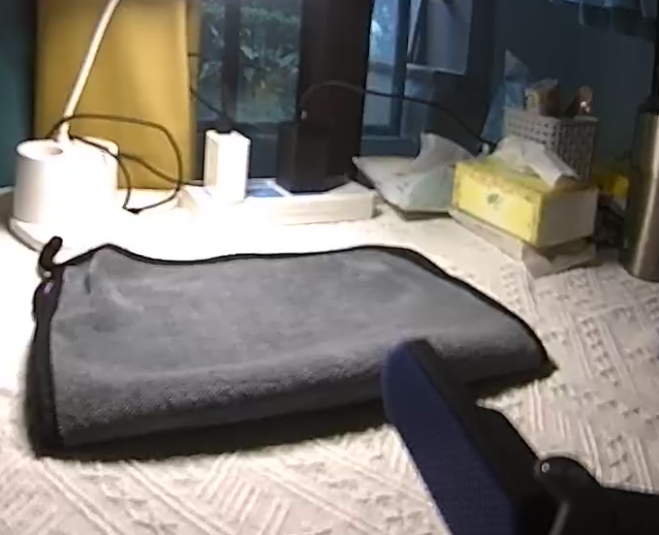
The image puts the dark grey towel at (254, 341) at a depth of 339 millimetres.
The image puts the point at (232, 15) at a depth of 767 millimetres.
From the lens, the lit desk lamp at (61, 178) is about 436 millimetres away.
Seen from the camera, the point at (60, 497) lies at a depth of 211 millimetres.
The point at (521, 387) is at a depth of 346 millimetres.
